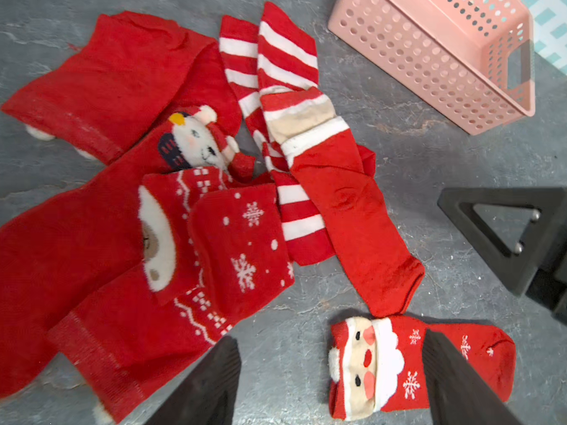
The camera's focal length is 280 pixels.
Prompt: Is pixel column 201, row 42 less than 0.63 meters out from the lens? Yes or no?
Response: yes

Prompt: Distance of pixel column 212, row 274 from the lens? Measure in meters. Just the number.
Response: 0.188

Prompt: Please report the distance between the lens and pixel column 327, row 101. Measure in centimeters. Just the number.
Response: 27.5

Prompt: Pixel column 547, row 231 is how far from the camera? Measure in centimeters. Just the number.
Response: 14.0

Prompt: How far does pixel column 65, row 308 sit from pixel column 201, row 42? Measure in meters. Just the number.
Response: 0.216

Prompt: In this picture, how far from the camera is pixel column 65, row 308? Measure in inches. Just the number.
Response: 8.3

